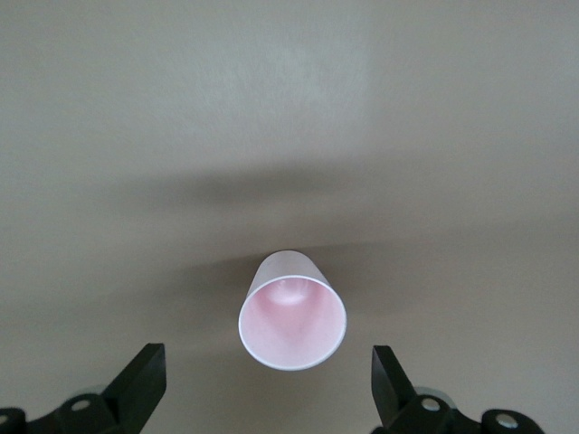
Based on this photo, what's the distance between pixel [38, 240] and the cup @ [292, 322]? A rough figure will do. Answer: Between pixel [38, 240] and the cup @ [292, 322], the distance is 232 mm.
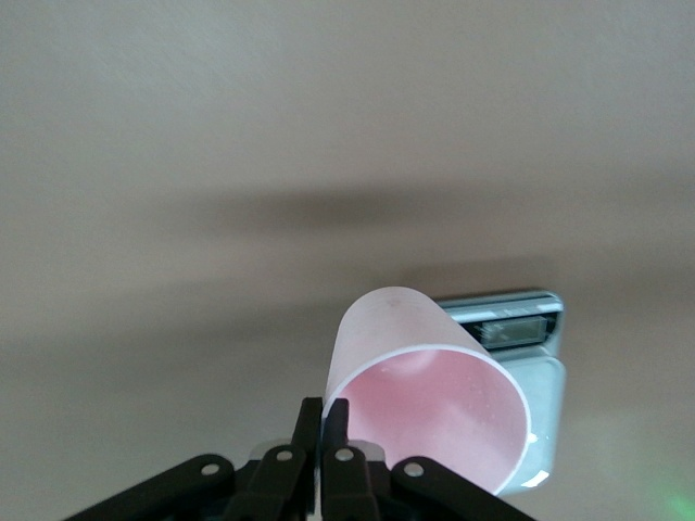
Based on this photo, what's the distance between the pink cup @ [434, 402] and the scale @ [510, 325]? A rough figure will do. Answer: Between the pink cup @ [434, 402] and the scale @ [510, 325], the distance is 179 mm.
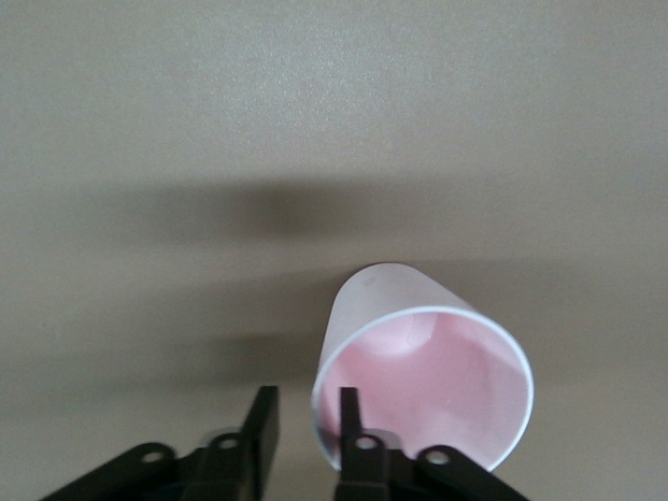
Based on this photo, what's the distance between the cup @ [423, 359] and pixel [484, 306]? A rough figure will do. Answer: Between the cup @ [423, 359] and pixel [484, 306], the distance is 45 mm.
